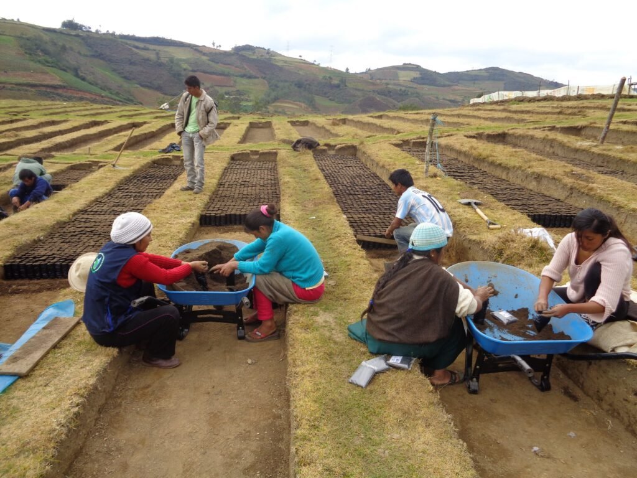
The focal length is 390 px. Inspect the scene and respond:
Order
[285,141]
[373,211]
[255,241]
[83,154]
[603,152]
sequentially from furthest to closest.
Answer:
1. [285,141]
2. [83,154]
3. [603,152]
4. [373,211]
5. [255,241]

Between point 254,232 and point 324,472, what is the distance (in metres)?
2.04

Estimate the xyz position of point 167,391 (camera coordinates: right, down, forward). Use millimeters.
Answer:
(-1277, 1288, 3283)

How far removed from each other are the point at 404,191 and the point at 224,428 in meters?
3.21

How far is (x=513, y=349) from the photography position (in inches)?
108

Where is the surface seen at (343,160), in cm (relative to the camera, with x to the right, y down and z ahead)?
(79, -250, 1244)

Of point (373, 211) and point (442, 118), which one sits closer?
point (373, 211)

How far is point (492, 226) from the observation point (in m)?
5.88

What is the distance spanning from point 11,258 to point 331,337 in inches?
184

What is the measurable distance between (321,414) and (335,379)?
366mm

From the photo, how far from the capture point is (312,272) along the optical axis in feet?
12.6

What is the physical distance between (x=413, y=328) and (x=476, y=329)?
45 centimetres

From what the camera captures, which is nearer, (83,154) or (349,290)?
(349,290)

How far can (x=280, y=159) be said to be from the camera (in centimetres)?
1193

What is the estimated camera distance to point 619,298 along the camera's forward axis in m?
2.91

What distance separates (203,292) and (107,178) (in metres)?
7.43

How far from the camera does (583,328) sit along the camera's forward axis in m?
2.93

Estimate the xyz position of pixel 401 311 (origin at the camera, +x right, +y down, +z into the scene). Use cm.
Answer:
(61, 53, 286)

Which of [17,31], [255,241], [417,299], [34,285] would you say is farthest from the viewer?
[17,31]

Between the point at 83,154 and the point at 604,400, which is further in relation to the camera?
the point at 83,154

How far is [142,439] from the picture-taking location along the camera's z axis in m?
2.83

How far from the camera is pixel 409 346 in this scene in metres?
3.00

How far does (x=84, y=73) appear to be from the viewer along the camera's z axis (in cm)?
6456
